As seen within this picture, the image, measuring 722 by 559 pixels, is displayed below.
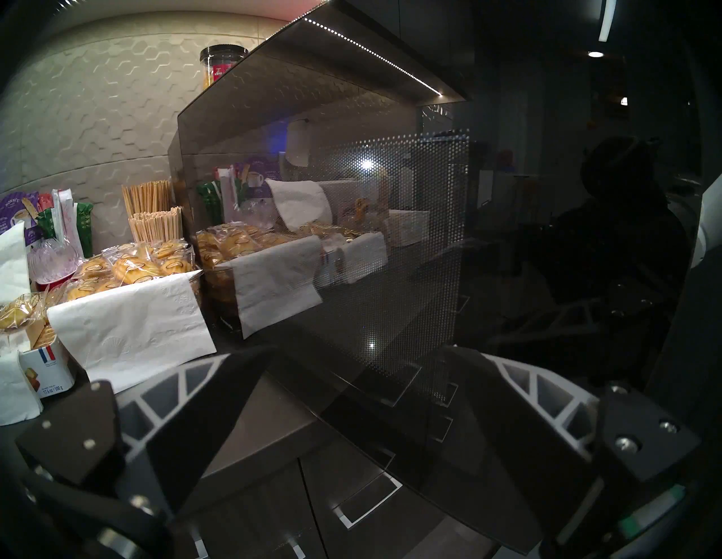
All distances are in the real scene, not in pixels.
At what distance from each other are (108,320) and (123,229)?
0.43 meters

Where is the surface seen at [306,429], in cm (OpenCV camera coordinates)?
(-5.0, 14.8, 25.6)

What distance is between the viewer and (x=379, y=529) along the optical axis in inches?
17.35

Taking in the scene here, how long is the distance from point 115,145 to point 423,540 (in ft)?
4.35

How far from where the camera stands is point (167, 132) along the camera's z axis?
562 millimetres

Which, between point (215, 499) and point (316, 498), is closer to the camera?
point (215, 499)

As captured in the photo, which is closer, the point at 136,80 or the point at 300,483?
the point at 300,483

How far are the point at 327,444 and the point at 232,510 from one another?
0.388ft

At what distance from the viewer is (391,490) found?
1.311 feet

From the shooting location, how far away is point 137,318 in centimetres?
28.9

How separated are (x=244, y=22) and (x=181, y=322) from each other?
0.76m

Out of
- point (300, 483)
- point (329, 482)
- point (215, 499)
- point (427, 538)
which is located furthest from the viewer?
point (427, 538)

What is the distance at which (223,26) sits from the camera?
550 mm

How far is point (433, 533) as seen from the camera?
2.339 ft

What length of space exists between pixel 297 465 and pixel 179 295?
0.24m

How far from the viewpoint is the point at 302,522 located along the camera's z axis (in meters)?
0.31

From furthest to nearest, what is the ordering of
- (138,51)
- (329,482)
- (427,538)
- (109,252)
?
(427,538), (138,51), (109,252), (329,482)

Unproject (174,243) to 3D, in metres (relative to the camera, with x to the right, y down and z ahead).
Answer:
(-0.317, -0.059, 0.444)

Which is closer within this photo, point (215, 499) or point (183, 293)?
point (215, 499)

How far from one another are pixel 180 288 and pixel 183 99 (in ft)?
1.76

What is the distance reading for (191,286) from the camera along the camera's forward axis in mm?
332

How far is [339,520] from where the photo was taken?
1.168ft

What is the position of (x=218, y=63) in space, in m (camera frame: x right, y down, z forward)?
(-0.258, -0.396, 0.435)
